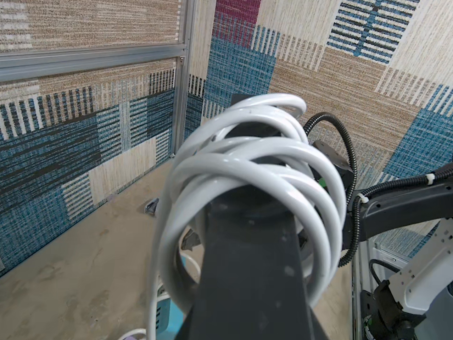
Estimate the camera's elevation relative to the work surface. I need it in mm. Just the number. 529
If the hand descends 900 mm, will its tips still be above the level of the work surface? no
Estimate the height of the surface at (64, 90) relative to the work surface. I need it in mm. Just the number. 298
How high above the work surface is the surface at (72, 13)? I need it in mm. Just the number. 429
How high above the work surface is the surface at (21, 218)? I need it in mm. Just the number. 75
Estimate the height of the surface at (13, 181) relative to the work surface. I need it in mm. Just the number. 160
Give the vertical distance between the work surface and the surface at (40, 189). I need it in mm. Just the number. 117
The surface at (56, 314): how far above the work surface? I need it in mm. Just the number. 0
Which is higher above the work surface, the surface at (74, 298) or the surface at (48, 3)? surface at (48, 3)
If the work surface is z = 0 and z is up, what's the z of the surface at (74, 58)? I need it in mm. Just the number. 367
